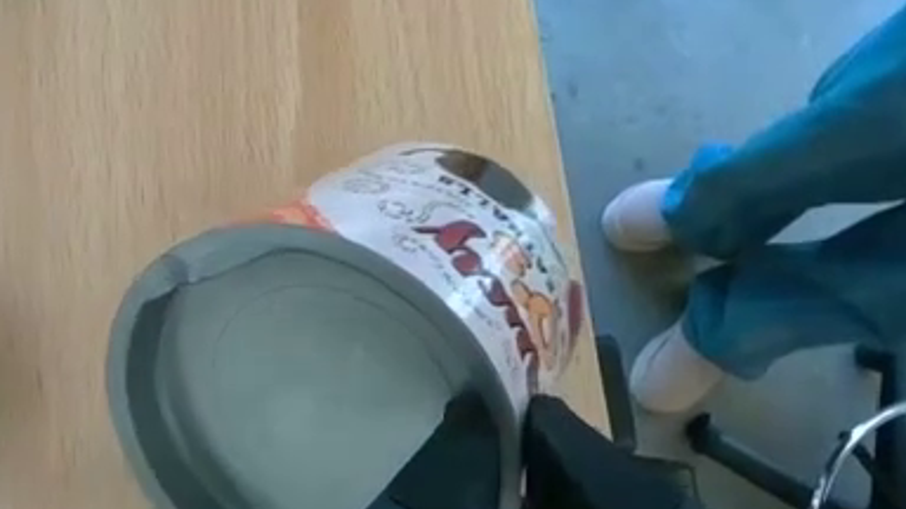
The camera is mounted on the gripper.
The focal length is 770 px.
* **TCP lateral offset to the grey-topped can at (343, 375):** left 0.024 m
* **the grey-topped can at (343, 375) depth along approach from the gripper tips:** 0.013 m
